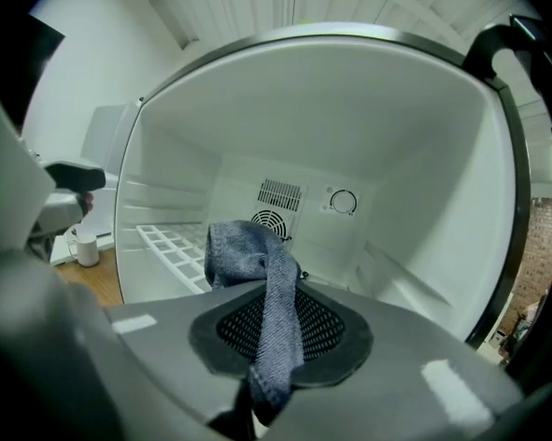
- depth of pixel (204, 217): 33.6 cm
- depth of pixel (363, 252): 18.7 cm
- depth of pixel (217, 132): 19.1 cm
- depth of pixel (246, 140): 20.5 cm
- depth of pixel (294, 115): 10.7 cm
